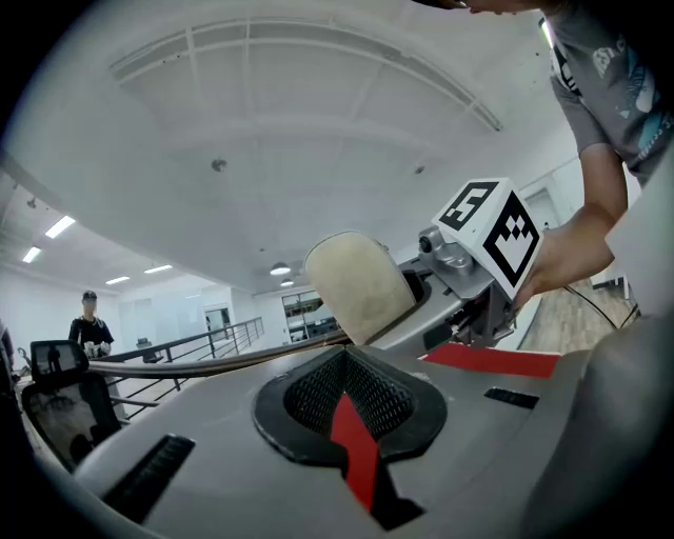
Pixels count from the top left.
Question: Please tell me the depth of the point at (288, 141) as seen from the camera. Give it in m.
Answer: 2.18 metres

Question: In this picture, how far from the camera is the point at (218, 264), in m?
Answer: 3.44 metres

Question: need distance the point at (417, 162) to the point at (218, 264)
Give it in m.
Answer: 5.56 metres

